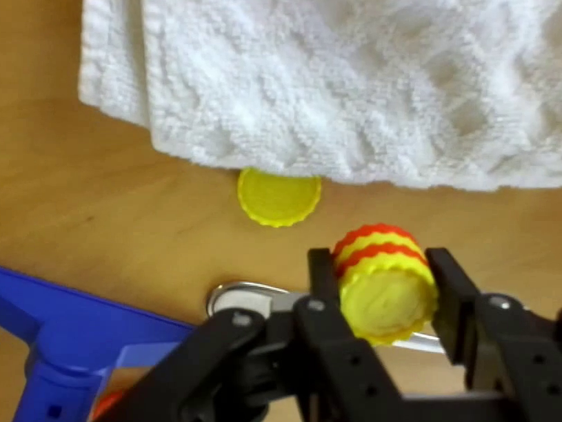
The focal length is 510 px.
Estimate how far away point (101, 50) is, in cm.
14.7
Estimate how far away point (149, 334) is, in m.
0.203
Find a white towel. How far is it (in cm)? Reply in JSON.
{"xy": [370, 83], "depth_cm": 16.3}
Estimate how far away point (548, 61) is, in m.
0.161
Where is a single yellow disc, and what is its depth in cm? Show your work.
Pixel: (278, 202)
Edges: (237, 194), (316, 205)
Span in the image = sqrt((316 - 237)**2 + (205 - 194)**2) = 80 px
Real span ~ 3.1 cm
Depth = focal length * real span / span in the image = 510 * 3.1 / 80 = 19.8 cm
